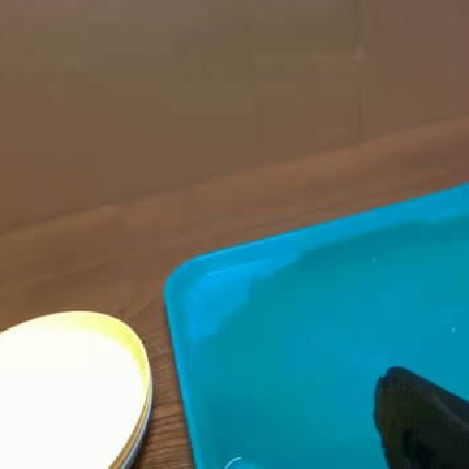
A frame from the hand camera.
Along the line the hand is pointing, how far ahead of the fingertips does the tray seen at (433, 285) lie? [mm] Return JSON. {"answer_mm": 206}
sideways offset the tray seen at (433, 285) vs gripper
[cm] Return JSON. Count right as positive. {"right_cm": 20.3}
